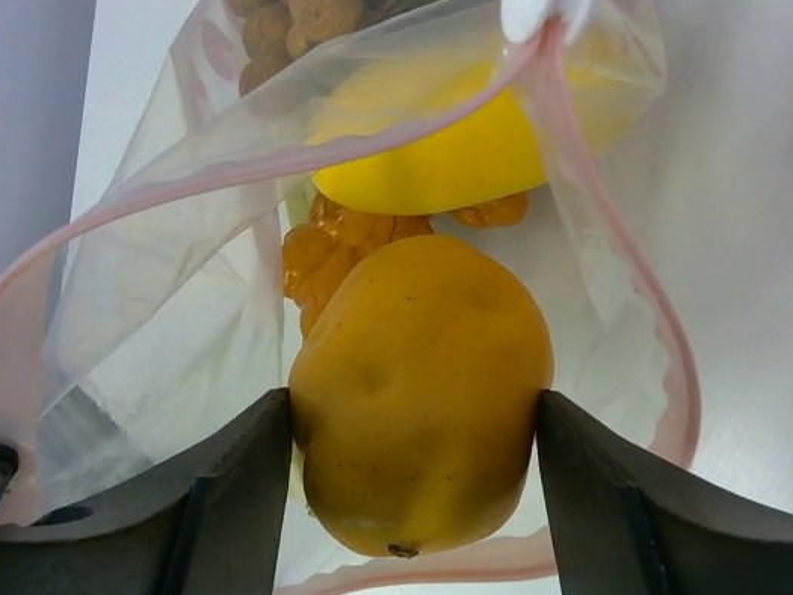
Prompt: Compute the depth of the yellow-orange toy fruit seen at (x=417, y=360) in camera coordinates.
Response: 12.7 centimeters.

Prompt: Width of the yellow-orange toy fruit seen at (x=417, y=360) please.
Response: 5.6 centimeters.

